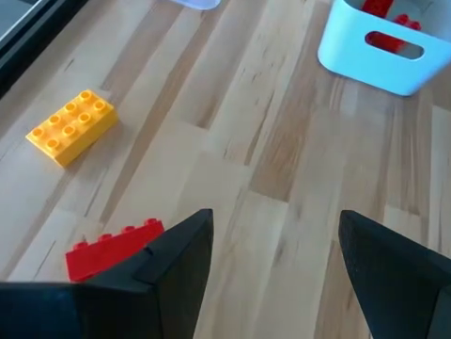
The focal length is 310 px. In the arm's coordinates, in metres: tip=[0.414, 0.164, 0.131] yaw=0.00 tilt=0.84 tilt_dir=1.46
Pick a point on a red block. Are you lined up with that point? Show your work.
Red block: pixel (92, 258)
Spot straight below the gripper: (244, 282)
Gap right in the picture ~ -0.103 m
Gap up in the picture ~ 0.007 m
Picture right, in the arm's axes = (cos(yaw), sin(yaw)) = (cos(0.00), sin(0.00)) = (1.000, 0.000)
Picture up, in the arm's axes = (-sin(yaw), cos(yaw)) = (0.000, 1.000)
Move = gap right * picture right + gap up * picture up = -0.103 * (1.000, 0.000) + 0.007 * (0.000, 1.000) = (-0.103, 0.007) m
Target = tip + move = (0.414, 0.164) + (-0.103, 0.007) = (0.311, 0.171) m
Length of the move = sqrt((-0.103)**2 + 0.007**2) = 0.103 m
Lined up (within 0.02 m)? 0.103 >= 0.02, so no
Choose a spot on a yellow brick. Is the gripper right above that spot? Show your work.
Yellow brick: pixel (67, 133)
Spot straight below the gripper: (244, 282)
Gap right in the picture ~ -0.149 m
Gap up in the picture ~ 0.106 m
Picture right, in the arm's axes = (cos(yaw), sin(yaw)) = (cos(0.00), sin(0.00)) = (1.000, 0.000)
Picture up, in the arm's axes = (-sin(yaw), cos(yaw)) = (0.000, 1.000)
Move = gap right * picture right + gap up * picture up = -0.149 * (1.000, 0.000) + 0.106 * (0.000, 1.000) = (-0.149, 0.106) m
Target = tip + move = (0.414, 0.164) + (-0.149, 0.106) = (0.265, 0.270) m
Length of the move = sqrt((-0.149)**2 + 0.106**2) = 0.183 m
Lined up (within 0.02 m)? 0.183 >= 0.02, so no
